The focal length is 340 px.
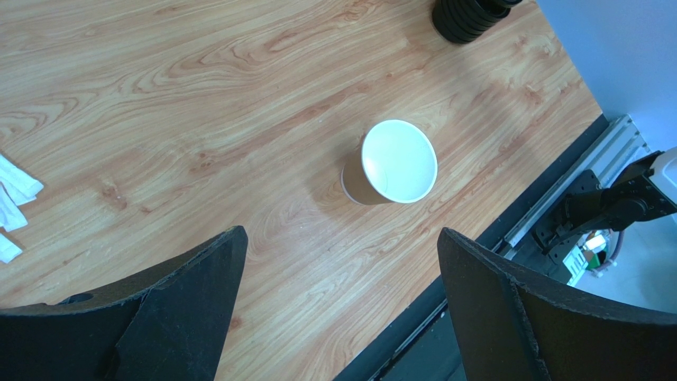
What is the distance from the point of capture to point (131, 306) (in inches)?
2.76

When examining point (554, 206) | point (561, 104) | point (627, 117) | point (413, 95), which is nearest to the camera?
point (413, 95)

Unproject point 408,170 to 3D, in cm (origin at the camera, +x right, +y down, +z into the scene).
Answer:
(7.3, -2.6, 38.6)

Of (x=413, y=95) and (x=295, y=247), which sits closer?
(x=295, y=247)

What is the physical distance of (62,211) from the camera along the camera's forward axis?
31.0 cm

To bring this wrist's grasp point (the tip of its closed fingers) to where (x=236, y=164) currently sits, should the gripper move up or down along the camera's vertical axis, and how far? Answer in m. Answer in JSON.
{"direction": "up", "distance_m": 0.051}

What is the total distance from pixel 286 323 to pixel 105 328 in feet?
1.067

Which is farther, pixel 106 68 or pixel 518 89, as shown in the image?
pixel 518 89

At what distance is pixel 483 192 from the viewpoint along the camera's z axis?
0.510 metres

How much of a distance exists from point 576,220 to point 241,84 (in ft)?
1.745

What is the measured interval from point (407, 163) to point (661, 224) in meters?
0.624

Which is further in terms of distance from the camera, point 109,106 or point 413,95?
point 413,95

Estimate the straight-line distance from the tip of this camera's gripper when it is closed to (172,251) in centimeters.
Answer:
25.6

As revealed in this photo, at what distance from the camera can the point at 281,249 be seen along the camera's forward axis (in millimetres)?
380

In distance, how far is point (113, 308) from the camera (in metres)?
0.065

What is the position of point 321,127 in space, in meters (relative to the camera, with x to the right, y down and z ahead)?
(-0.027, -0.083, 0.428)

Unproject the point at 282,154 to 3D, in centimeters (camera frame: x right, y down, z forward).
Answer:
(-7.1, -4.6, 40.1)

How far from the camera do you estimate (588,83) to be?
713 mm

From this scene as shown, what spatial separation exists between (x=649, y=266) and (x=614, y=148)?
22.9 cm

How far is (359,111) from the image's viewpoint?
45.4 cm

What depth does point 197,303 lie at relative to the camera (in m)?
0.101

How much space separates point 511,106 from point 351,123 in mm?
306

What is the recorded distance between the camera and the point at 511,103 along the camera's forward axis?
0.575 meters

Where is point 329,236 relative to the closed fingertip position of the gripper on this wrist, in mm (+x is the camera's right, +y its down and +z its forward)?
(-15, 32, 255)

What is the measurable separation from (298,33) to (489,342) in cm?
43.8

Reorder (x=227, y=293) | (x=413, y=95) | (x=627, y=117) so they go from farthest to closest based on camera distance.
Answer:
1. (x=627, y=117)
2. (x=413, y=95)
3. (x=227, y=293)

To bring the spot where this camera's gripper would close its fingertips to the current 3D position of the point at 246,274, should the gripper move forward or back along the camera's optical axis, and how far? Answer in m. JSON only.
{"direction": "forward", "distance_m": 0.211}
